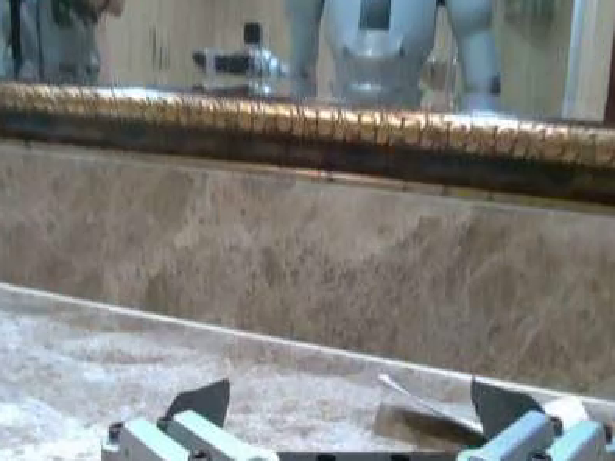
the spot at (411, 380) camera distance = 45 cm
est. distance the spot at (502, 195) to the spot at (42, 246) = 49 cm
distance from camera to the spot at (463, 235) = 45 cm
